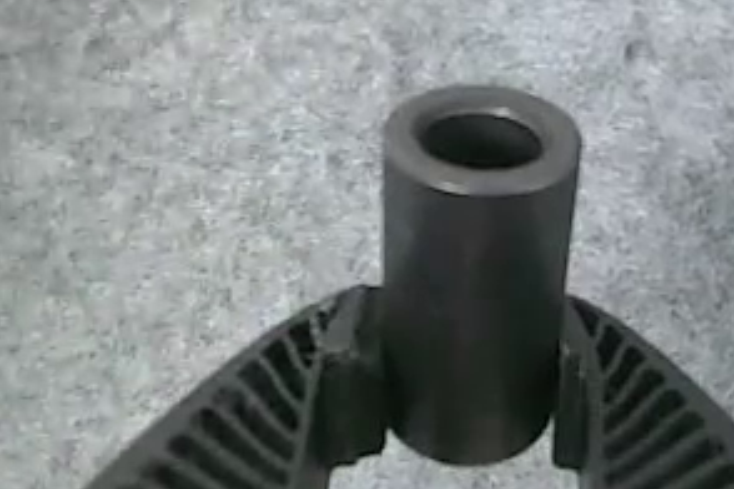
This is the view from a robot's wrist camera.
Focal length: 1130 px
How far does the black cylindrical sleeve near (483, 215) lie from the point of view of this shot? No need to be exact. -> 0.11 m
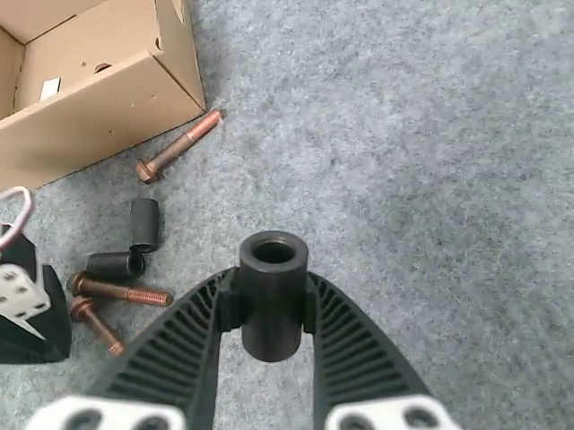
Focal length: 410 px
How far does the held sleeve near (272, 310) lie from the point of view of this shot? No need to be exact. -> 0.12 m
